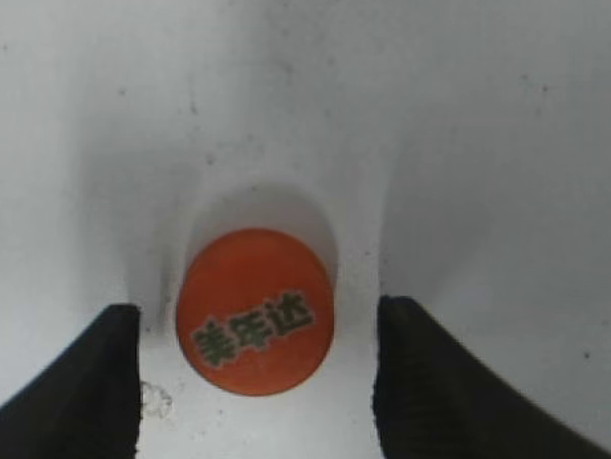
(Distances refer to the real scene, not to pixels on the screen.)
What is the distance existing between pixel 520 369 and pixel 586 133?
47 mm

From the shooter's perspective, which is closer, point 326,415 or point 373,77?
point 373,77

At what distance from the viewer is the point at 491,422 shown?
8.1 cm

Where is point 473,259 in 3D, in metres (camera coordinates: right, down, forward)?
(0.032, 0.006, 0.125)

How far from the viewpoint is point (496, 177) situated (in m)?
0.12

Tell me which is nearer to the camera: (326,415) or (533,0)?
(533,0)

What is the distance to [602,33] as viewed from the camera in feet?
0.37

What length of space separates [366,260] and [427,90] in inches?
1.31

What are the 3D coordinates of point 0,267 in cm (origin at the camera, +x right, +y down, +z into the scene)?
(-6.0, 0.7, 12.5)

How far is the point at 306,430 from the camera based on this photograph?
13.7cm

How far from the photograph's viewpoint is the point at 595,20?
0.11 meters

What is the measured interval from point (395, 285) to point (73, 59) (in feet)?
0.24

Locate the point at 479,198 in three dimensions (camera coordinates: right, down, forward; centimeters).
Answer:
(3.2, -0.6, 12.1)

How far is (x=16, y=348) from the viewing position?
0.13 metres

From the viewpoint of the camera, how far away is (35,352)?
13.1 centimetres

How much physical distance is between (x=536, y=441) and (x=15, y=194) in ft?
0.32

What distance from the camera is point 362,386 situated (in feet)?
0.44

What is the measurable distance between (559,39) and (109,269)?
9.1 centimetres

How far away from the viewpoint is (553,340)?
13.0 cm

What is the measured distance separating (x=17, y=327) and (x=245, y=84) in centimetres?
6.8
